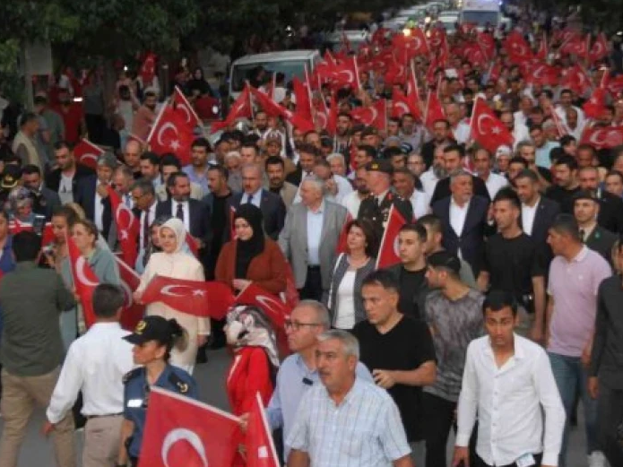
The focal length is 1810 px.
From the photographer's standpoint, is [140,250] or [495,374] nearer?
[495,374]

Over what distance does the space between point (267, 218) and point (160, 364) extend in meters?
6.56

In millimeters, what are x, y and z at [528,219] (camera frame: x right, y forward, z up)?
(1555, 12921, 103)

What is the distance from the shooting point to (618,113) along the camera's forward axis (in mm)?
20579

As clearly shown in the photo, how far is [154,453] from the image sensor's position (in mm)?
7399

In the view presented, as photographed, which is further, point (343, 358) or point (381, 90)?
point (381, 90)

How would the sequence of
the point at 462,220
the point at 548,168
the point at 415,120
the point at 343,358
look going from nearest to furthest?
the point at 343,358 < the point at 462,220 < the point at 548,168 < the point at 415,120

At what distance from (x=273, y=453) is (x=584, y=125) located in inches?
610

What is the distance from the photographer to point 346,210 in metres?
14.2

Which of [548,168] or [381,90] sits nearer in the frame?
[548,168]

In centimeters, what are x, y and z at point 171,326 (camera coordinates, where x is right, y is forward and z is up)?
(-66, 860, -44)

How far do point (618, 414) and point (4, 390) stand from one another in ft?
11.8

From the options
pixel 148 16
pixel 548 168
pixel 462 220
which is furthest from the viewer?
pixel 148 16

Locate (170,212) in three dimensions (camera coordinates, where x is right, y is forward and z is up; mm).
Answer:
(-1150, 14843, 168)

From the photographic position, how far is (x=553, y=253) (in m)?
12.0

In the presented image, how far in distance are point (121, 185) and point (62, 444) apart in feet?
17.7

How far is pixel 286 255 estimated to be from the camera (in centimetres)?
1430

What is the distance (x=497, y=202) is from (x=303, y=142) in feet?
25.0

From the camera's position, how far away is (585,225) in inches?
466

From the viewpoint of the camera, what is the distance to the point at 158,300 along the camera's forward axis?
1168 cm

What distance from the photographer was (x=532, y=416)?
8.40 m

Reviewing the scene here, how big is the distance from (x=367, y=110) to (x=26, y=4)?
5.51 m

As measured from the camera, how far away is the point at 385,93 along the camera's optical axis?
93.3 ft
